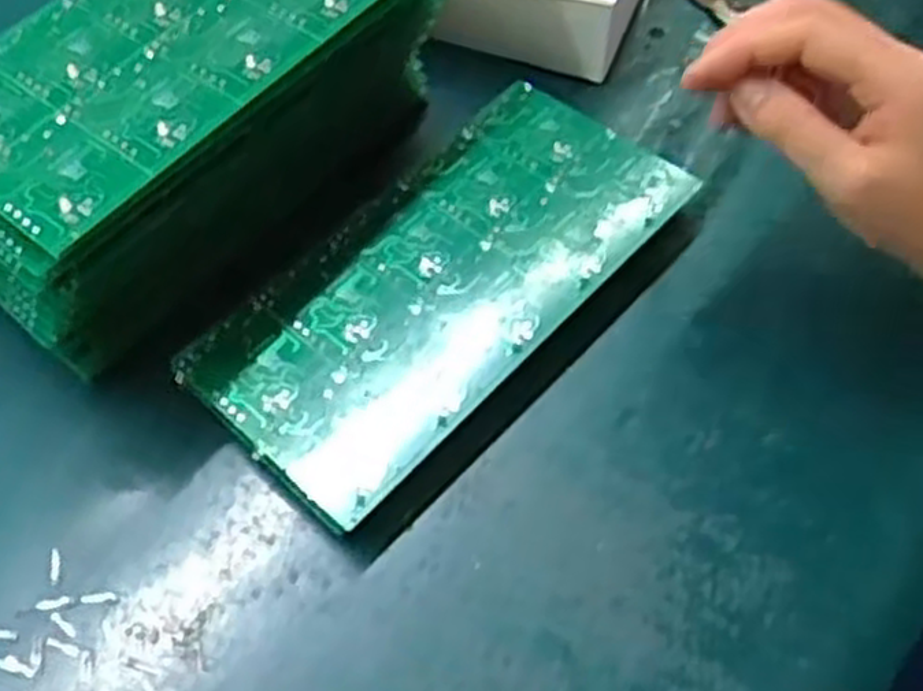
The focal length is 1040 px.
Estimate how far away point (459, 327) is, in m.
0.439
